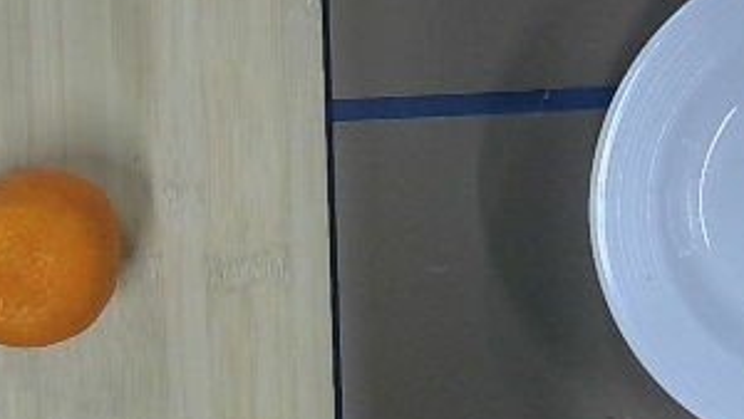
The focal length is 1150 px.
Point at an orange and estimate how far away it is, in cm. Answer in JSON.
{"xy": [31, 251], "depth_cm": 45.2}
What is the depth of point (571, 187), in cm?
52.2
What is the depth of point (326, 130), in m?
0.517
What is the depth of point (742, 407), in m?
0.496
